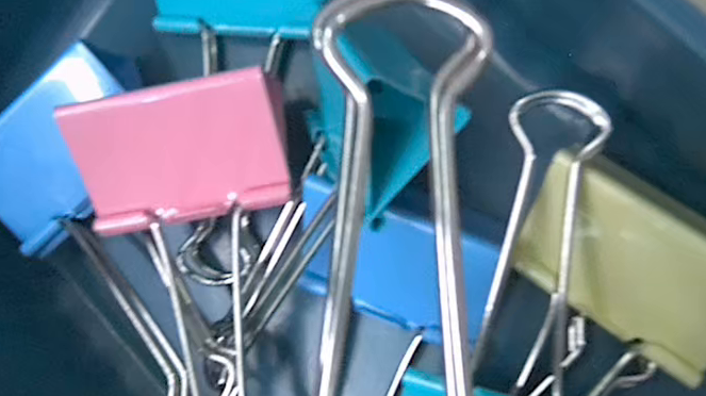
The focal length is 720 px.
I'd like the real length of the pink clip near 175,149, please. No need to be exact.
About 5 cm.
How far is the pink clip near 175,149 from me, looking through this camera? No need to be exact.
About 18 cm.
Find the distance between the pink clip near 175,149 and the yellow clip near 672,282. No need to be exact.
About 12 cm.
